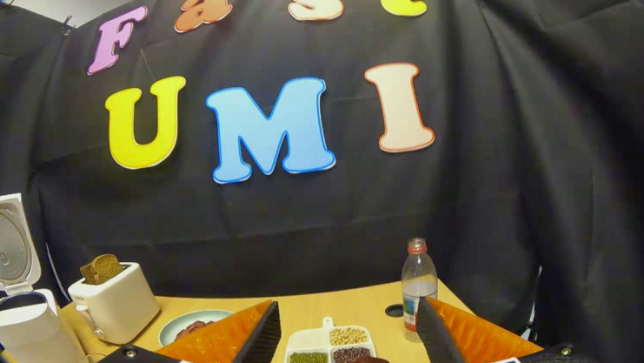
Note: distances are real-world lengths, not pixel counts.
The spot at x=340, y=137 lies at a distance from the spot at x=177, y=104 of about 51.6cm.
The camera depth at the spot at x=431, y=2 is 74.3cm.
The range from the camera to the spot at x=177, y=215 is 74.4cm.
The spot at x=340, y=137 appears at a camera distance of 74.1cm.
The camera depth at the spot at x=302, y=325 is 50.6cm.
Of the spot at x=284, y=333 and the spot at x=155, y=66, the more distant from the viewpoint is the spot at x=155, y=66.
